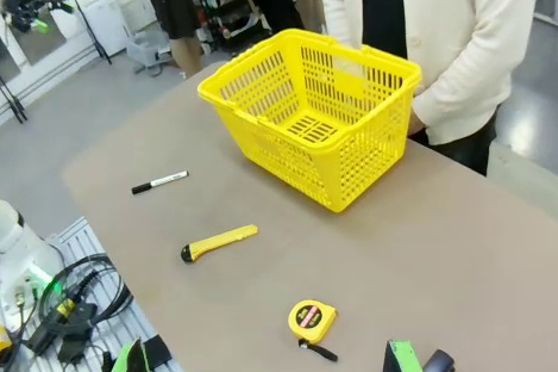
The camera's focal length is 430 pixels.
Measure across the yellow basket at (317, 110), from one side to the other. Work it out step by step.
Real size ≈ 27.5 cm
Edges: (270, 171), (345, 48)
Size in pixels = √((345 - 270)² + (171 - 48)²) = 144 px
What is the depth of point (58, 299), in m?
0.962
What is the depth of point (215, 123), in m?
1.037
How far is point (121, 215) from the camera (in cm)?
91.1
